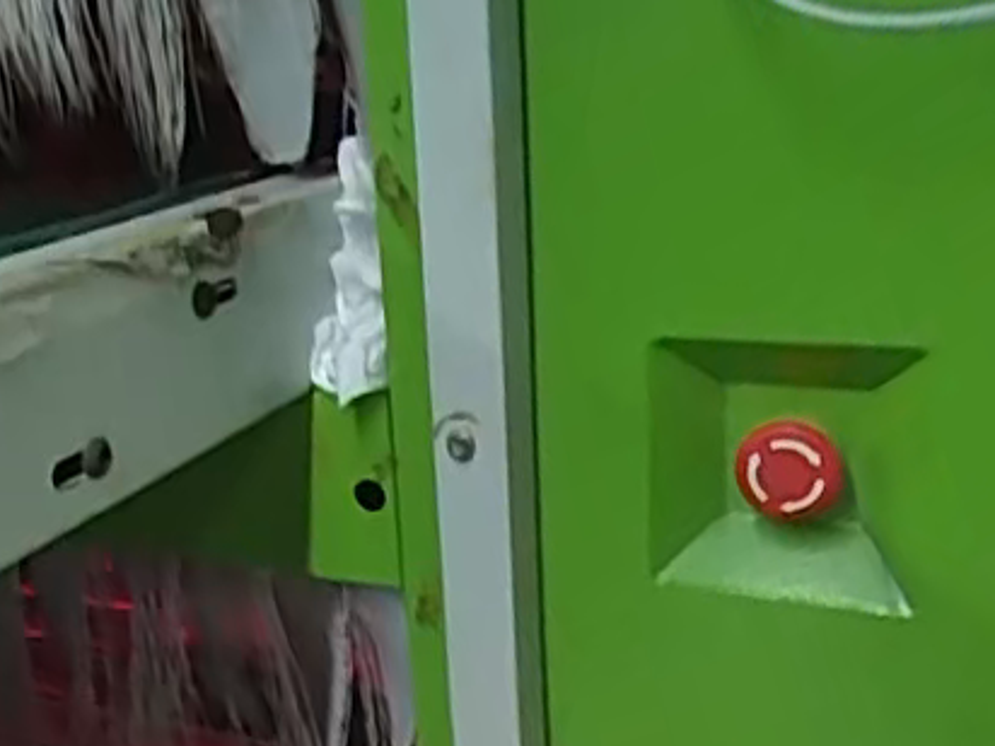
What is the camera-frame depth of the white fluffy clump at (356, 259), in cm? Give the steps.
Edges: (348, 136), (346, 405)
Real size across the view ≈ 11.2 cm
Apparent size = sqrt((348 - 346)^2 + (405 - 136)^2) = 269 px
Focal length ≈ 1370 px
Distance = focal length * real size / apparent size = 1370 * 11.2 / 269 = 57.0 cm
